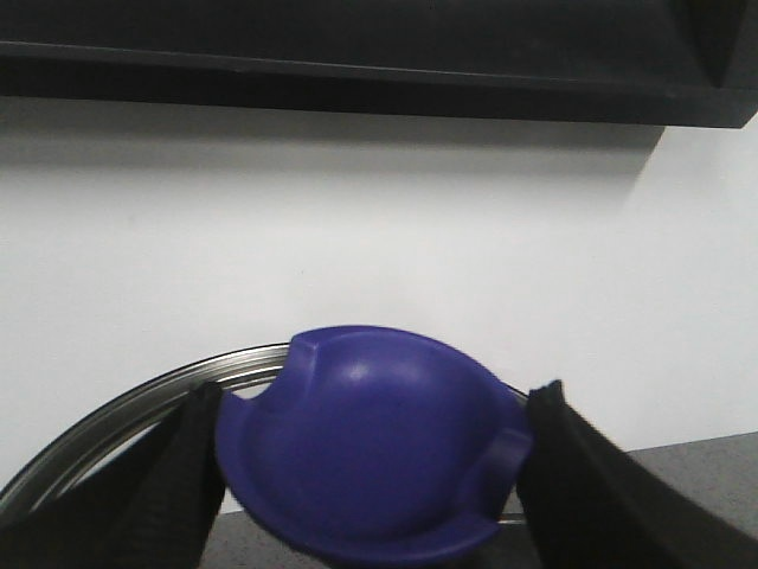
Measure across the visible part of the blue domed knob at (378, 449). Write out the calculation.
Physical size ~ 5.2 cm
Endpoints: (228, 393), (505, 496)
Size in pixels = sqrt((505 - 228)**2 + (496 - 393)**2) = 296 px
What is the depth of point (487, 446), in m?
0.111
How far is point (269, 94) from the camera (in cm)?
28.5
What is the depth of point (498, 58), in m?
0.325
